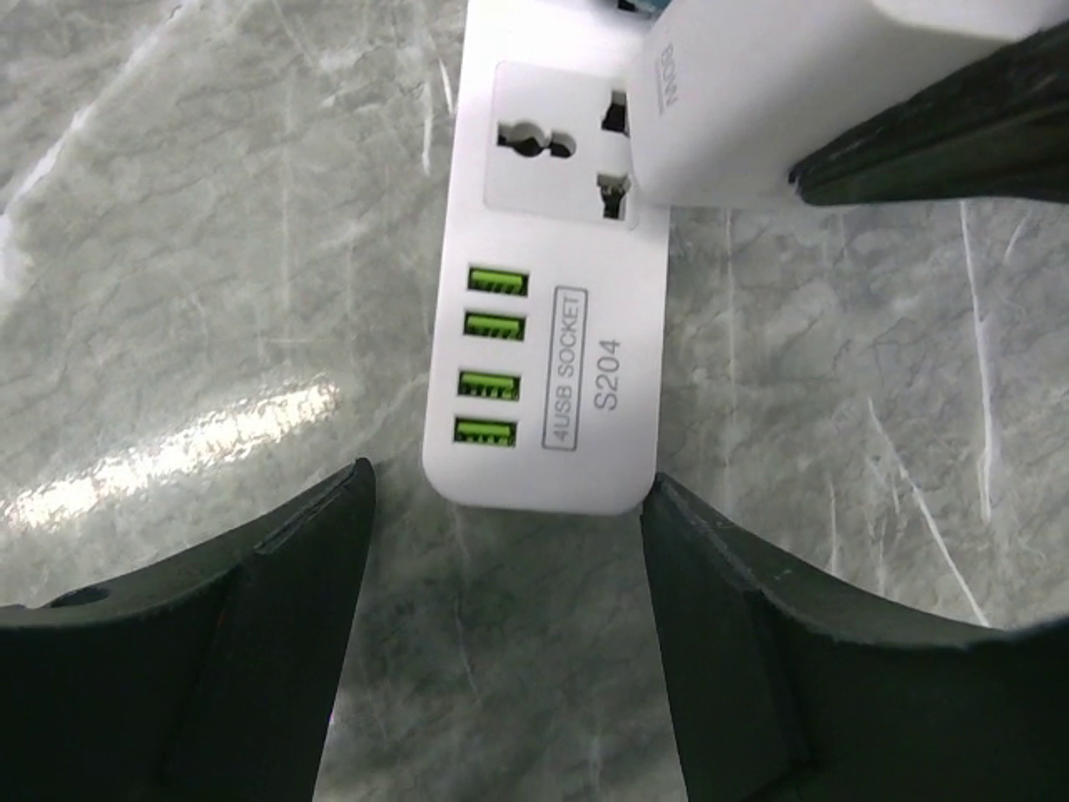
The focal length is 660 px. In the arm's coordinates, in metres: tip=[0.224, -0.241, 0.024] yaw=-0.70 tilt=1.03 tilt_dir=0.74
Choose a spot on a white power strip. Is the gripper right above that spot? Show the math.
White power strip: at (543, 400)
Where the gripper would land: (506, 483)
Gap right in the picture ~ 0.004 m
Gap up in the picture ~ 0.017 m
Picture right, in the arm's axes = (cos(yaw), sin(yaw)) = (cos(-0.70), sin(-0.70)) = (0.765, -0.644)
Picture up, in the arm's axes = (-sin(yaw), cos(yaw)) = (0.644, 0.765)
Move = gap right * picture right + gap up * picture up = 0.004 * (0.765, -0.644) + 0.017 * (0.644, 0.765) = (0.014, 0.010) m
Goal = tip + move = (0.224, -0.241) + (0.014, 0.010) = (0.238, -0.231) m
Length of the move = sqrt(0.014**2 + 0.010**2) = 0.017 m
Lined up (within 0.02 m)? 0.017 < 0.02, so yes
